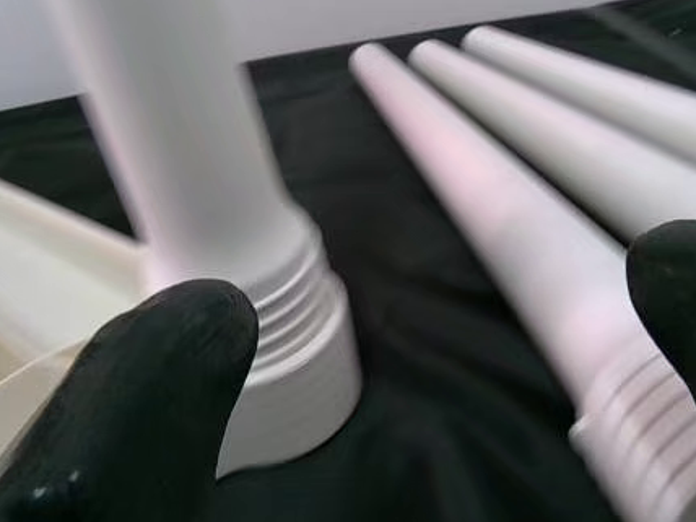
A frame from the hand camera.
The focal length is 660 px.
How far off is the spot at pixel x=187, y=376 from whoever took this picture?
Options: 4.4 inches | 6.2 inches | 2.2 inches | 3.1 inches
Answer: 3.1 inches
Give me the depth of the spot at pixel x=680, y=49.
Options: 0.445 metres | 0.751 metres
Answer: 0.445 metres
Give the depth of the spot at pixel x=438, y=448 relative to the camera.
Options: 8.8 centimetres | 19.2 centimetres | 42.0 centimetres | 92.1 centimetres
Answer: 19.2 centimetres
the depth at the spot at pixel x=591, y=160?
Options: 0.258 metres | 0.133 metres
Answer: 0.258 metres
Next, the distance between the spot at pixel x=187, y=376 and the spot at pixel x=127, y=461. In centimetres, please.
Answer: 1.5 centimetres
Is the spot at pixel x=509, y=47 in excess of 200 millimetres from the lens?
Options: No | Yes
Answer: Yes
